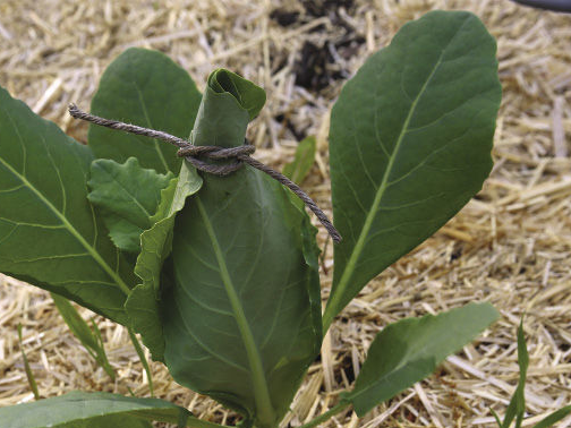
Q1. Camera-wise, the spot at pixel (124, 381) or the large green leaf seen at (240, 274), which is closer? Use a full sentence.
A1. Depth-wise, of the spot at pixel (124, 381) and the large green leaf seen at (240, 274), the nearer is the large green leaf seen at (240, 274).

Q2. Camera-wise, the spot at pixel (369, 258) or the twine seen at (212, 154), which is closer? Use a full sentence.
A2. Depth-wise, of the spot at pixel (369, 258) and the twine seen at (212, 154), the nearer is the twine seen at (212, 154).

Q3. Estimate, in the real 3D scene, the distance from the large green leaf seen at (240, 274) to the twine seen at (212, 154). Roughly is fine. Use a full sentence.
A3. distance from the large green leaf seen at (240, 274) to the twine seen at (212, 154) is roughly 59mm

